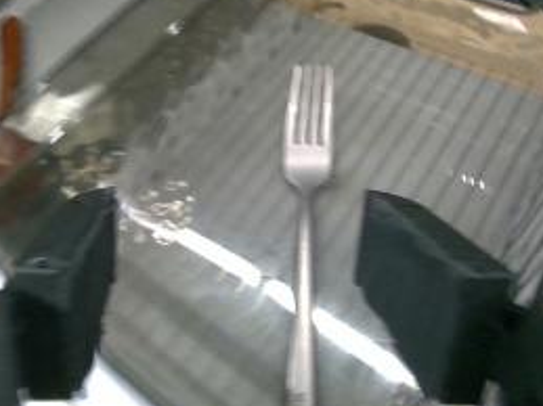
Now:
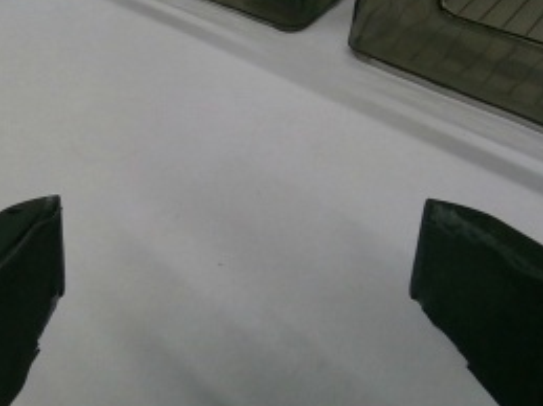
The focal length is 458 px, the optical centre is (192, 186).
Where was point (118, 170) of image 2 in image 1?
out of view
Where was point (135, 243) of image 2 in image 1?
out of view
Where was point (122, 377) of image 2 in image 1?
out of view
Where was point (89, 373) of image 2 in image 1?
out of view
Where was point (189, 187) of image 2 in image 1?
out of view
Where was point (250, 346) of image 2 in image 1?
out of view
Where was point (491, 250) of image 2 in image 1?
on the gripper
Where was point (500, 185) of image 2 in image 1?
out of view
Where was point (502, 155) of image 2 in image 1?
out of view
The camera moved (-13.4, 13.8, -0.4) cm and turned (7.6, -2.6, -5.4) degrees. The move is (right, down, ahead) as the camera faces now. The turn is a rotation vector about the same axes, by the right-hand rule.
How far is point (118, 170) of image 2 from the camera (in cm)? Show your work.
Same point in image 1: out of view, so can't triangulate
Depth by eye ≈ 18.1 cm
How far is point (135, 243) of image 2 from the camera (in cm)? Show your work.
Same point in image 1: out of view, so can't triangulate
Depth by eye ≈ 15.8 cm
